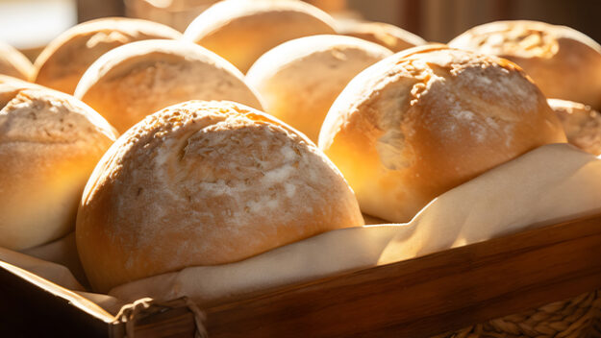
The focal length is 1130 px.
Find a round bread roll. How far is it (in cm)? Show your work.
Position in the image: (205, 193)
Opposite edges: (76, 222), (336, 168)
Apparent size = sqrt((336 - 76)^2 + (222 - 168)^2) = 266 px
True size: about 10.0 cm
Depth = focal length * true size / apparent size = 1130 * 10.0 / 266 = 42.5 cm
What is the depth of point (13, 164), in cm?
46.2
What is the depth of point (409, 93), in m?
0.485
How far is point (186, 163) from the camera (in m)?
0.428
